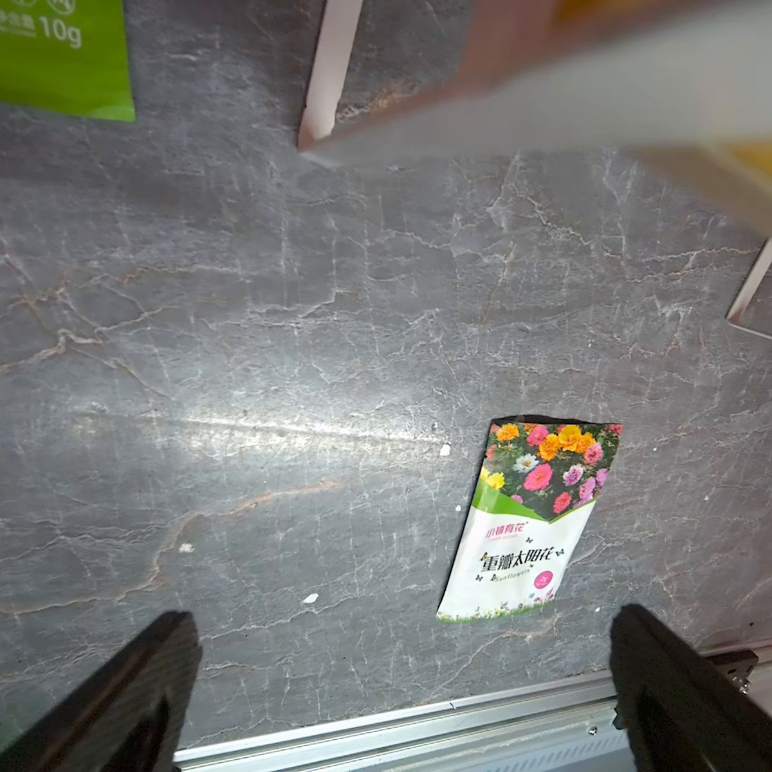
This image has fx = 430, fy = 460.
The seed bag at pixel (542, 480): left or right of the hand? Should be right.
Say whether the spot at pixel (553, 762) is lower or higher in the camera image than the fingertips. The spot at pixel (553, 762) is lower in the camera image.
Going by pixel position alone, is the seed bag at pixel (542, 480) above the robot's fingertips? Yes.
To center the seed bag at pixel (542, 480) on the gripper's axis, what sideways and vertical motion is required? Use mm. Move 89 mm to the right and 88 mm down.
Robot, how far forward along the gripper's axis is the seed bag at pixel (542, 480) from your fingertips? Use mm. 158 mm in the pointing direction.
